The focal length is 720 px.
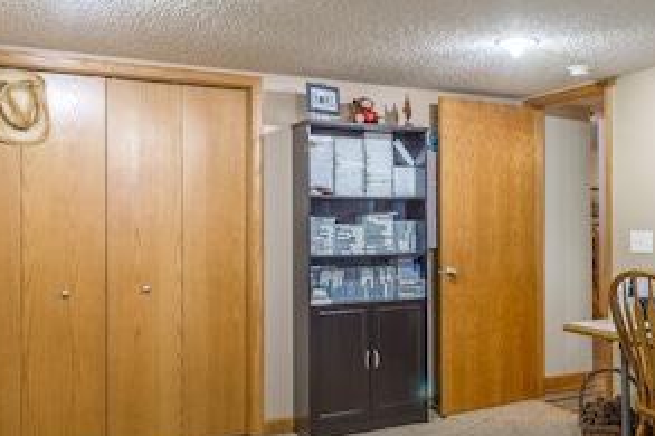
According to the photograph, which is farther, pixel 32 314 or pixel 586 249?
pixel 586 249

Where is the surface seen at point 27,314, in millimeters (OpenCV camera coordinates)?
(-1451, 482, 4000)

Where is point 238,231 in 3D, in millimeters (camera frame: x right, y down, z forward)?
(-487, 78, 4390)

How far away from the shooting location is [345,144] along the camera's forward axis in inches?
173

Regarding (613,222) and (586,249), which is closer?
(613,222)

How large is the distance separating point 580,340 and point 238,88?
3.00m

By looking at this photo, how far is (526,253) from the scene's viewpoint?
4.82 metres

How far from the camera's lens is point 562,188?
5085 mm

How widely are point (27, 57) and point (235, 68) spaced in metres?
1.01

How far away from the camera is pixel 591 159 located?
5198 mm

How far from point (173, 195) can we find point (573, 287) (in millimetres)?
2844

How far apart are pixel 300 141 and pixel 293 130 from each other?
12cm

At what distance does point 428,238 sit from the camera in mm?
4587

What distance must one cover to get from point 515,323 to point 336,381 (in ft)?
4.39

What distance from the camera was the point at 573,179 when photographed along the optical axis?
5128mm

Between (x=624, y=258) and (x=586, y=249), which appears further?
(x=586, y=249)

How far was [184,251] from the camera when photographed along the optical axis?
169 inches

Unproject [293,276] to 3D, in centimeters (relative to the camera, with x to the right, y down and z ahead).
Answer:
(-17, 35, 446)

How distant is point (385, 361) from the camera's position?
14.4ft

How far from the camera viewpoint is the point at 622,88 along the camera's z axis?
4.07m

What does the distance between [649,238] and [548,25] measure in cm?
148
